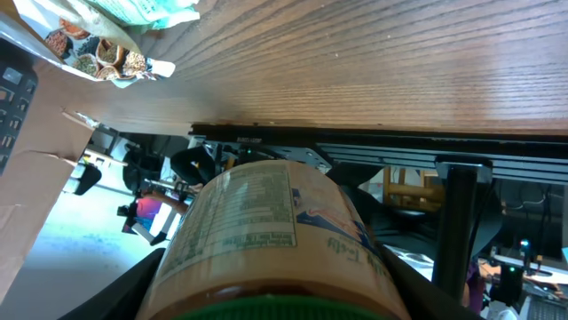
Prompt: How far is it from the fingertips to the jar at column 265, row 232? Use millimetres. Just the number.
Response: 36

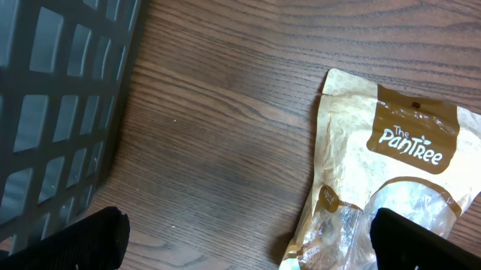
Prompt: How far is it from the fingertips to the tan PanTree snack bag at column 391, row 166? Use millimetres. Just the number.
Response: 161

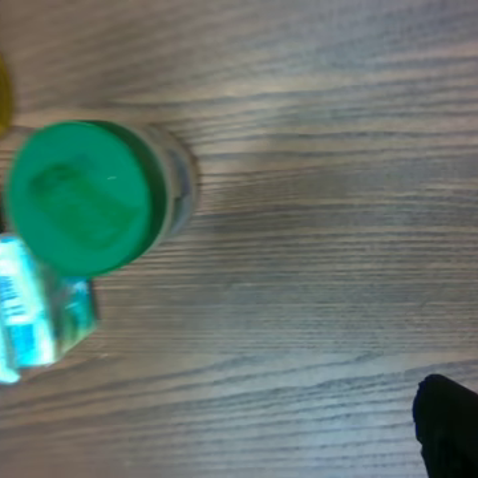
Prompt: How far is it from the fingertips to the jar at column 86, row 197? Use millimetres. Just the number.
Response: 110

